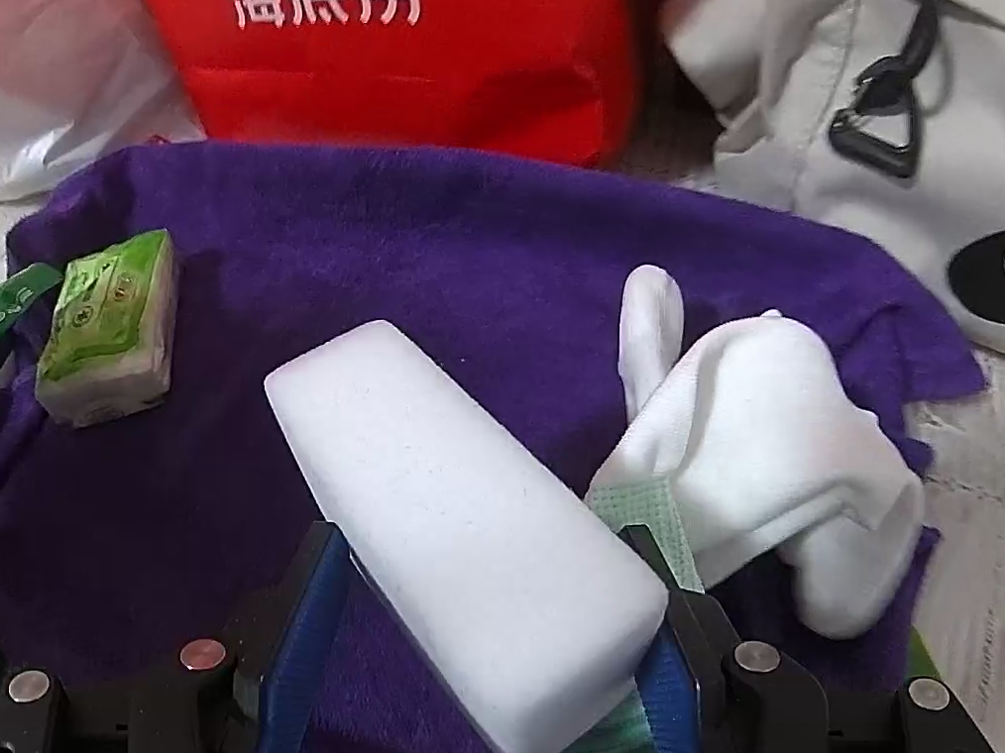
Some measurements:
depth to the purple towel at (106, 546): 17 centimetres
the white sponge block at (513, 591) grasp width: 4 centimetres
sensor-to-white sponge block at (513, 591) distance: 9 centimetres
